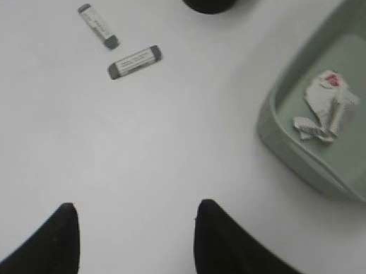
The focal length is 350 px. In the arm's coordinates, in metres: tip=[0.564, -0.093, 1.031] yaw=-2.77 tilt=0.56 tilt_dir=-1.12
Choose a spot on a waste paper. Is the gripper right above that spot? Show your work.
Waste paper: at (326, 106)
Where the gripper would land: (146, 207)
Error right in the picture ≈ 0.196 m
Error up in the picture ≈ 0.107 m
Picture right, in the arm's axes = (cos(yaw), sin(yaw)) = (cos(-2.77), sin(-2.77)) = (-0.932, -0.363)
Picture up, in the arm's axes = (-sin(yaw), cos(yaw)) = (0.363, -0.932)
Move = error right × picture right + error up × picture up = 0.196 × (-0.932, -0.363) + 0.107 × (0.363, -0.932) = (-0.144, -0.171) m
Goal = tip + move = (0.564, -0.093) + (-0.144, -0.171) = (0.420, -0.264) m
Distance to move = √((-0.144)² + (-0.171)²) = 0.224 m
Lined up (within 0.02 m)? 0.224 ≥ 0.02, so no
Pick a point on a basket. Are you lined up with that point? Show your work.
Basket: at (295, 153)
Where the gripper would land: (146, 207)
Error right in the picture ≈ 0.135 m
Error up in the picture ≈ 0.048 m
Picture right, in the arm's axes = (cos(yaw), sin(yaw)) = (cos(-2.77), sin(-2.77)) = (-0.932, -0.363)
Picture up, in the arm's axes = (-sin(yaw), cos(yaw)) = (0.363, -0.932)
Move = error right × picture right + error up × picture up = 0.135 × (-0.932, -0.363) + 0.048 × (0.363, -0.932) = (-0.108, -0.094) m
Goal = tip + move = (0.564, -0.093) + (-0.108, -0.094) = (0.456, -0.187) m
Distance to move = √((-0.108)² + (-0.094)²) = 0.143 m
Lined up (within 0.02 m)? 0.143 ≥ 0.02, so no
